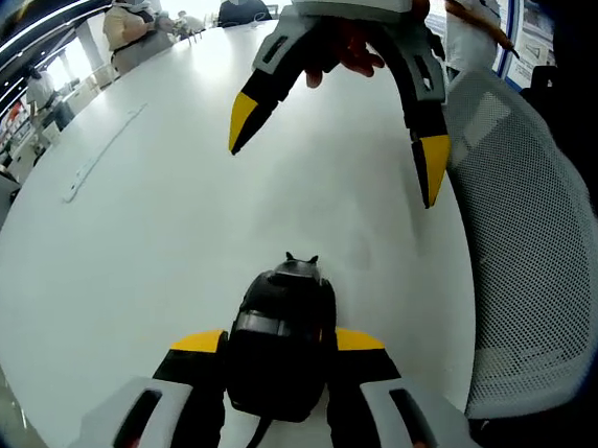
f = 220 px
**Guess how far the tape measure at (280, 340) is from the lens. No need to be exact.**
roughly 3 in

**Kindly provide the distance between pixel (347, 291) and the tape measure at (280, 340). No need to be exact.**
roughly 4 in

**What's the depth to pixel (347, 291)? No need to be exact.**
roughly 7 in

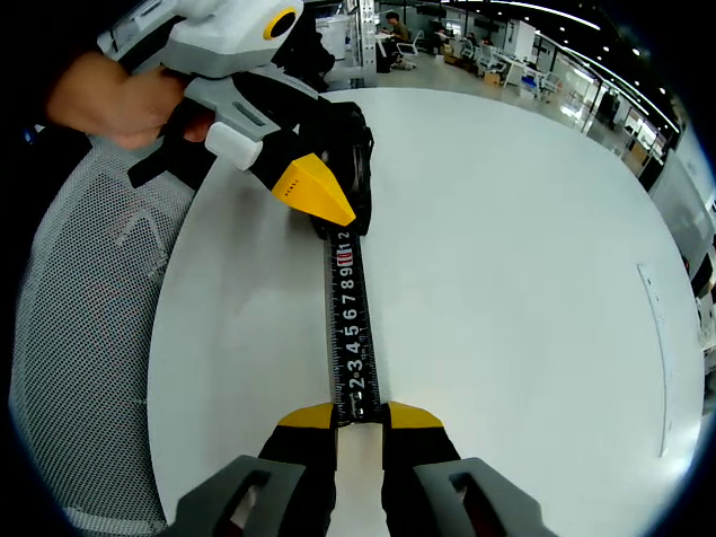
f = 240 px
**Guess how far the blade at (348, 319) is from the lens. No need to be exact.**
roughly 5 in

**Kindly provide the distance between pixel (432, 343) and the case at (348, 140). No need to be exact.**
roughly 6 in

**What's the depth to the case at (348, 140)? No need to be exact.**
roughly 6 in

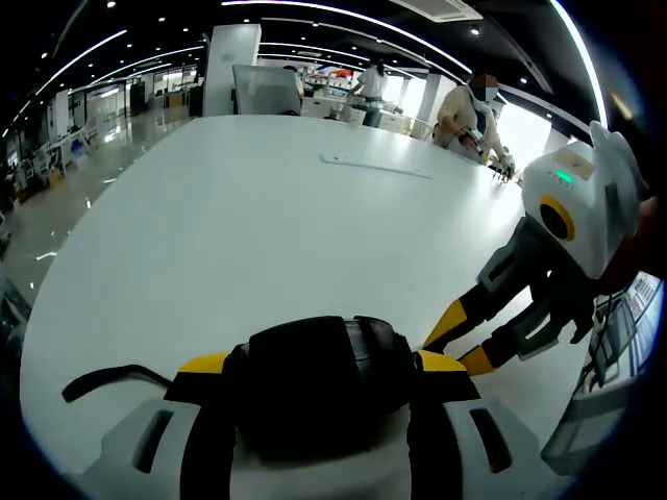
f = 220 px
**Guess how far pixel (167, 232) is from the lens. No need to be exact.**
roughly 8 in

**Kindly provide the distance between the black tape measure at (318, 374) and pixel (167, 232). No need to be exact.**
roughly 9 in

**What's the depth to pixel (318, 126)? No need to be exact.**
roughly 29 in

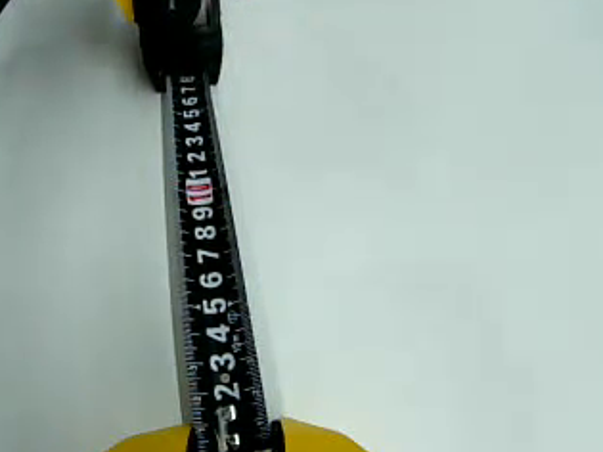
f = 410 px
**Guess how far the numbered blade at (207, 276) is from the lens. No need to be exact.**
roughly 6 in

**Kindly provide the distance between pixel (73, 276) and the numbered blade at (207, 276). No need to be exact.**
roughly 2 in

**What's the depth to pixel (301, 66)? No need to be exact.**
roughly 9 in

